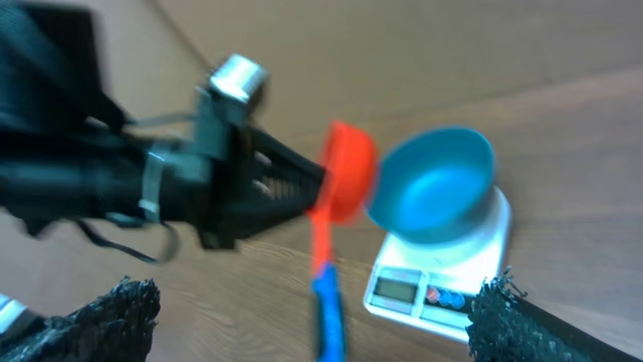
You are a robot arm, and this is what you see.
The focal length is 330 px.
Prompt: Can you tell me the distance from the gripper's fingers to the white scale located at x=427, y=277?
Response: Around 33.9 centimeters to the white scale located at x=427, y=277.

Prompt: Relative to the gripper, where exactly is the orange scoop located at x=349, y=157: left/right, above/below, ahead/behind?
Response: 1.6 centimeters right, 0.8 centimeters up and 9.6 centimeters forward from the fingertips.

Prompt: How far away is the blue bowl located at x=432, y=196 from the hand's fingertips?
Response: Estimated at 39.5 centimeters.

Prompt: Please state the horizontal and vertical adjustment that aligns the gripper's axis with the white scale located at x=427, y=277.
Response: The alignment correction needed for the white scale located at x=427, y=277 in gripper coordinates is 13.0 centimeters right and 20.0 centimeters down.

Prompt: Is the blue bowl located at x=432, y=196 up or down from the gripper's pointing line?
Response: In the gripper frame, the vertical direction toward the blue bowl located at x=432, y=196 is down.

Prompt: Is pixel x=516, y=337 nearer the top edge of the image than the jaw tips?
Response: No.

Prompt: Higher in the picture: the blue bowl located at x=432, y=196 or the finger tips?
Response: The blue bowl located at x=432, y=196 is higher in the picture.

